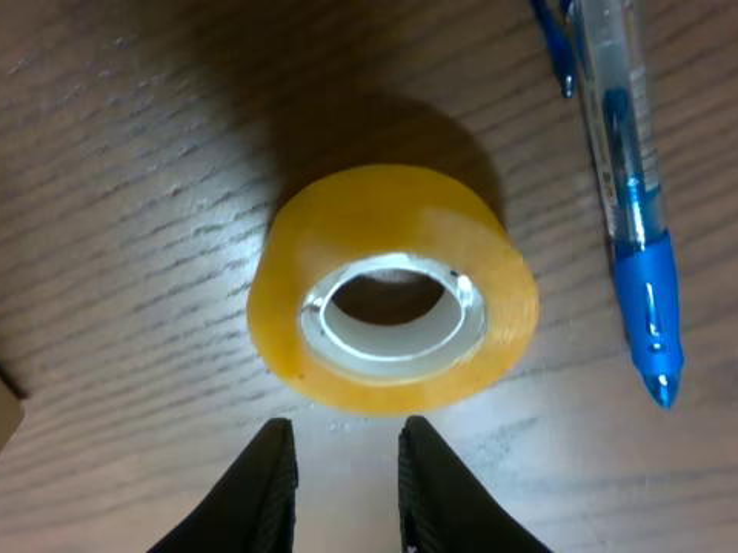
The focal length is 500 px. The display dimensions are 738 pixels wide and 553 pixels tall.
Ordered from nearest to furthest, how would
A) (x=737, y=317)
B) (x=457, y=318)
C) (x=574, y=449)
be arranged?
(x=457, y=318)
(x=737, y=317)
(x=574, y=449)

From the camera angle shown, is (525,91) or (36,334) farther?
(36,334)

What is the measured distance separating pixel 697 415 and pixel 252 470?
0.447ft

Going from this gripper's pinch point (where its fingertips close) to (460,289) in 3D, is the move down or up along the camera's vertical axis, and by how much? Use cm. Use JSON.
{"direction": "up", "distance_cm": 3.2}

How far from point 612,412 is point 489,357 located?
0.062 m

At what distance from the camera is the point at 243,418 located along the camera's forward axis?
138 mm

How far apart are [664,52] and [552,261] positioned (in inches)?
1.81

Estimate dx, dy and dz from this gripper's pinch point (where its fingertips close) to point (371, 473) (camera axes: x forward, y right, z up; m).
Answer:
(0.059, 0.005, -0.026)

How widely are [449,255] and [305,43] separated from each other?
0.151 ft

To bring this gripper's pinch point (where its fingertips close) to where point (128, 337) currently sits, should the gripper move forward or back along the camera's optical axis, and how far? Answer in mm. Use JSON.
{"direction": "forward", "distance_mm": 25}

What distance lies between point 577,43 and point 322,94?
1.80 inches

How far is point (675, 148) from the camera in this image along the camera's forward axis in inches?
4.07

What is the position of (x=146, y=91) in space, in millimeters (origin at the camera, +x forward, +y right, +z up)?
(91, -42, 35)

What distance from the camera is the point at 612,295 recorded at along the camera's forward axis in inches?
4.82

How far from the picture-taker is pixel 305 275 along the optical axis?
9.4 cm

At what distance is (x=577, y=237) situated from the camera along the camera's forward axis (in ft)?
0.371

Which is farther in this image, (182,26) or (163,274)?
(163,274)

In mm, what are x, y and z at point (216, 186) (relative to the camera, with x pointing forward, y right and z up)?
(101, -32, 18)

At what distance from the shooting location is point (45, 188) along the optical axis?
99 mm

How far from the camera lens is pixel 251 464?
2.86 inches

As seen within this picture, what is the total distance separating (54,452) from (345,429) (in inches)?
3.36

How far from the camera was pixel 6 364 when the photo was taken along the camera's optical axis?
0.402 feet

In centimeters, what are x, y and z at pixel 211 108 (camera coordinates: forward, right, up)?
(9.3, -3.0, 3.2)

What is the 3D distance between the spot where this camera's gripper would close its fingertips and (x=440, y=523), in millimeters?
38

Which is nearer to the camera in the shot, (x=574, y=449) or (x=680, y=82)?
(x=680, y=82)

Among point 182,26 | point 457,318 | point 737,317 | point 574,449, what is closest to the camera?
point 182,26

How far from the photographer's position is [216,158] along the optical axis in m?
0.098
